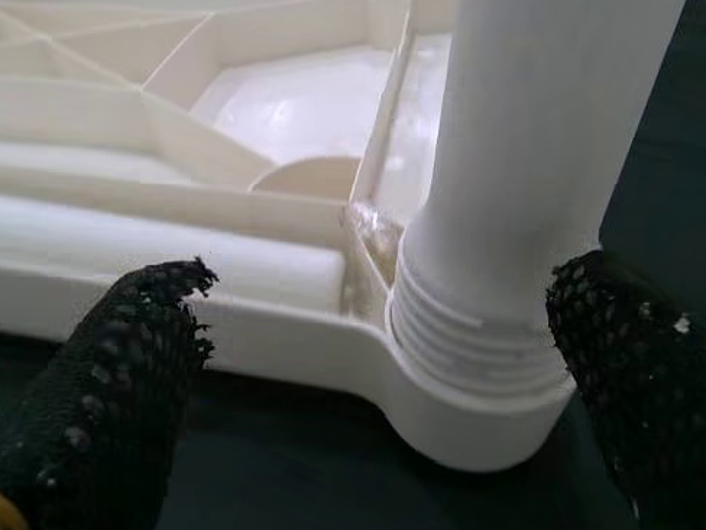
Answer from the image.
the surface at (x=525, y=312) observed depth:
5 inches
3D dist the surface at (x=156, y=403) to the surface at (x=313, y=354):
3 inches
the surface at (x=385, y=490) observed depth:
6 inches
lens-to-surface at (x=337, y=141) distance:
10 inches
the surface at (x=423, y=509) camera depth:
6 inches
